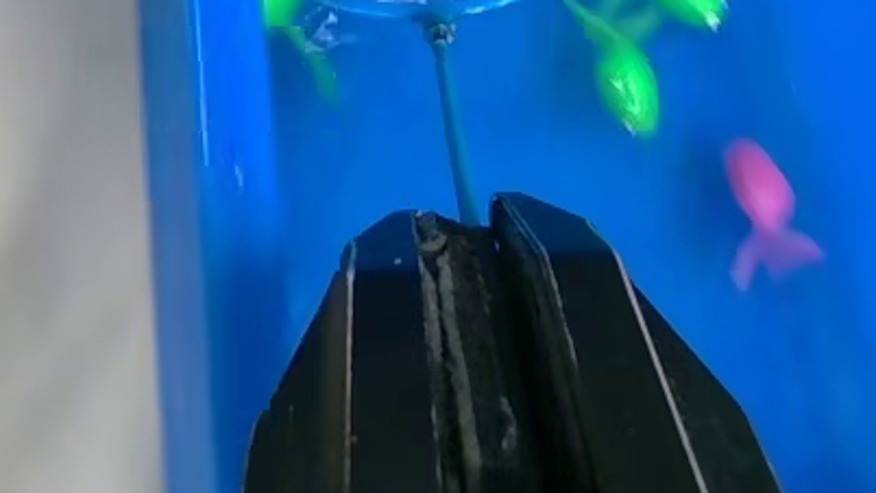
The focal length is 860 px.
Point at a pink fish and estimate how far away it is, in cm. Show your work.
Pixel: (765, 197)
Edges: (732, 145), (781, 274)
Size in the image = √((781 - 732)² + (274 - 145)²) = 138 px
Physical size ≈ 3.6 cm
Distance = focal length × physical size / size in the image = 860 × 3.6 / 138 = 22.4 cm
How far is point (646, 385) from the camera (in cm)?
6.1
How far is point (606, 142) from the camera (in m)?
0.207
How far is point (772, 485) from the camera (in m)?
0.059
